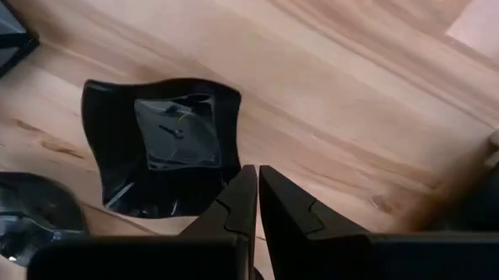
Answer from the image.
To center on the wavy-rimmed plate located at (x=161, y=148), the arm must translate left.
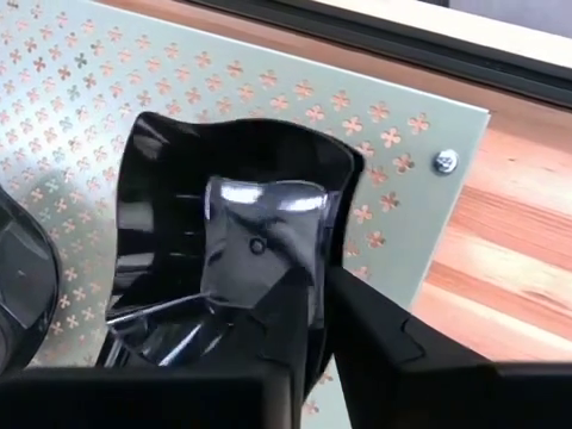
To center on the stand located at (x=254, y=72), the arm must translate left.
